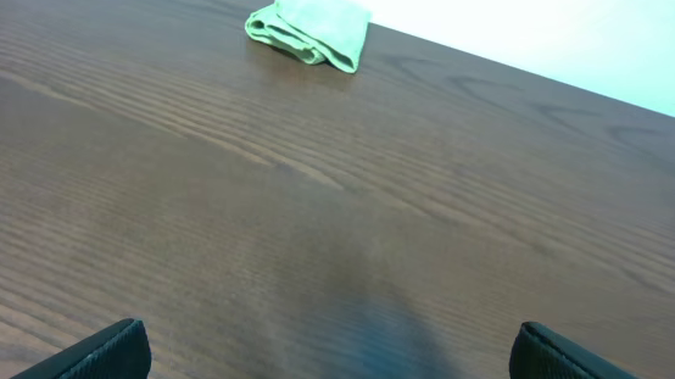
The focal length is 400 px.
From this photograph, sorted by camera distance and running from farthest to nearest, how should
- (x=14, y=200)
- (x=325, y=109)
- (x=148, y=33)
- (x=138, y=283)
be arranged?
(x=148, y=33) > (x=325, y=109) > (x=14, y=200) > (x=138, y=283)

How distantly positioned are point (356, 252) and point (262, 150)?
0.122 m

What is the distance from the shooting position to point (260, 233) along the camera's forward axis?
0.901 ft

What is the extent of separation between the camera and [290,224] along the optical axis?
0.286 m

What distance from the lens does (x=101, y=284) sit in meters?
0.224

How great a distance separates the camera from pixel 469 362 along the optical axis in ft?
0.785

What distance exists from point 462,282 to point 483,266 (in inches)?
1.03

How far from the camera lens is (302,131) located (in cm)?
36.6

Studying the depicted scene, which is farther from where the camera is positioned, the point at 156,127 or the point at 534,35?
the point at 534,35

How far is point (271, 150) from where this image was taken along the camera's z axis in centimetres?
33.8

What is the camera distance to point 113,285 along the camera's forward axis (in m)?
0.225

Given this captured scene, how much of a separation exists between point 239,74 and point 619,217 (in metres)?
0.397

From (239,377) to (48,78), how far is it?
1.032 ft

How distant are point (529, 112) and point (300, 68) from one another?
279mm

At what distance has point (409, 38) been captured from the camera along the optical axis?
0.567 m

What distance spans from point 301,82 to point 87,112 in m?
0.203

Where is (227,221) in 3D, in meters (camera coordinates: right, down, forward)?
(-0.078, 0.022, 0.276)

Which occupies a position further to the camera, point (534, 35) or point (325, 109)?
point (534, 35)

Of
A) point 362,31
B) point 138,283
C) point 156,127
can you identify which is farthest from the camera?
point 362,31

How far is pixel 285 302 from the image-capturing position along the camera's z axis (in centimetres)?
24.1

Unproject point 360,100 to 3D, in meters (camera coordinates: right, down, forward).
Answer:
(0.023, -0.094, 0.422)

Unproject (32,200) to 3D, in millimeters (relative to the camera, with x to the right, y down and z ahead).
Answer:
(-201, 7, 253)
